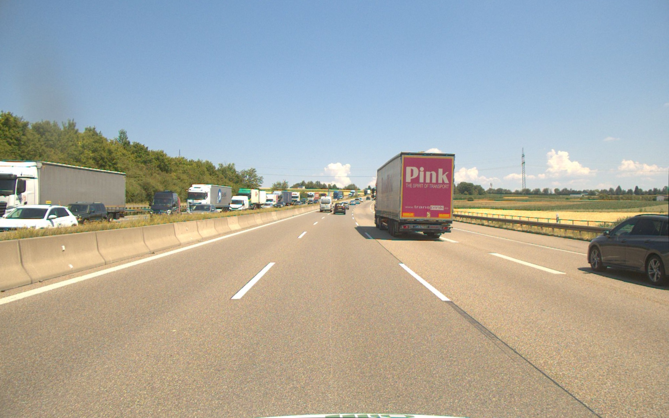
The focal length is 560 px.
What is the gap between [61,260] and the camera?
12206 millimetres

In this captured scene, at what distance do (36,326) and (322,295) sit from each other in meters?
4.47

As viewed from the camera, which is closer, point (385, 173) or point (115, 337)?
point (115, 337)

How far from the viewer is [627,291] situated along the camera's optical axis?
10861 millimetres

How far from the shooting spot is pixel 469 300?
9.46m

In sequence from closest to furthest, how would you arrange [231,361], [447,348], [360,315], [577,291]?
[231,361]
[447,348]
[360,315]
[577,291]

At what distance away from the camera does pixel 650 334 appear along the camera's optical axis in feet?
23.3

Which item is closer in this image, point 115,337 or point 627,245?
point 115,337

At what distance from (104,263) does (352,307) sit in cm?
804

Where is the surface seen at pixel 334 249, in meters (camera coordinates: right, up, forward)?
(-0.20, -1.52, 20.23)

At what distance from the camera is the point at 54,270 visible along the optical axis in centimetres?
1164

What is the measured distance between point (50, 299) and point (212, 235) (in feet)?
57.7

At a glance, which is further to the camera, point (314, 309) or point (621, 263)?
point (621, 263)

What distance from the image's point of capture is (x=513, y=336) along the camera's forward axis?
22.6ft

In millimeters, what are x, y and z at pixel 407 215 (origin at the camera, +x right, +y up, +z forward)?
(3087, -415, 25649)

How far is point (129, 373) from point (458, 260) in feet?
43.2

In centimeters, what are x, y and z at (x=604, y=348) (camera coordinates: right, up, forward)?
(295, -153, 629)

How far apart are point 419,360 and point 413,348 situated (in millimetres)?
444

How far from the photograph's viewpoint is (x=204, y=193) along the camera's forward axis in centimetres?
7683

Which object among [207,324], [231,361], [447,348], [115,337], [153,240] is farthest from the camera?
[153,240]

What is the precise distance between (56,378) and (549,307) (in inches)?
279

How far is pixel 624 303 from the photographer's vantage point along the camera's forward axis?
9527 mm

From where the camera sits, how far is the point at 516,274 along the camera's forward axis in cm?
1357
